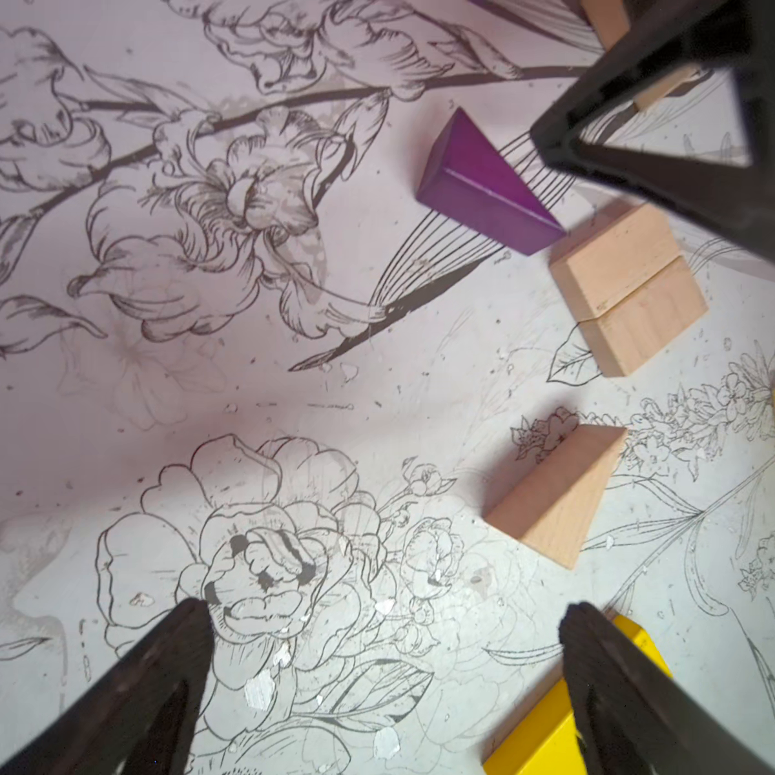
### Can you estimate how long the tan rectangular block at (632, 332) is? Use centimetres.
6.3 cm.

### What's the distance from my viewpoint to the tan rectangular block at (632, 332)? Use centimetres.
20.1 cm.

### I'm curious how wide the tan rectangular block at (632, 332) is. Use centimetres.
2.9 cm.

